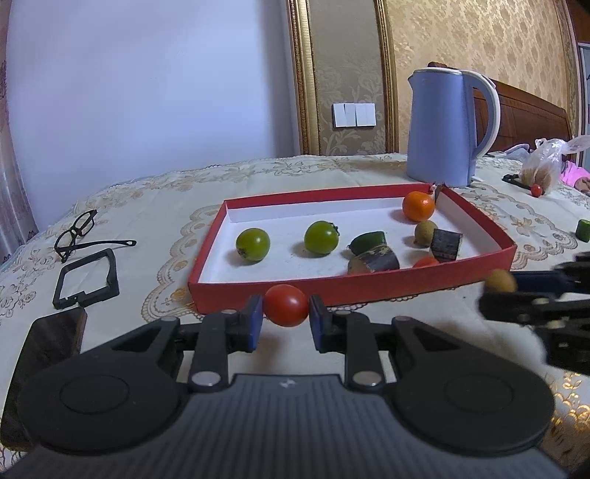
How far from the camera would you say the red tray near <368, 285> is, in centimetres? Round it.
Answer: About 20 cm
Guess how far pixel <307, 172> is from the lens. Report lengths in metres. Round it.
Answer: About 0.58 m
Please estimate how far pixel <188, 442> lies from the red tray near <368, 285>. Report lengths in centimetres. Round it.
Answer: About 18 cm
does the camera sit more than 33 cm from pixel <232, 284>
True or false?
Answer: False
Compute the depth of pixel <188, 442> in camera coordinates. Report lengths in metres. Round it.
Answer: About 0.04 m
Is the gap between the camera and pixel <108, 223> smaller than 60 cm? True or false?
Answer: True
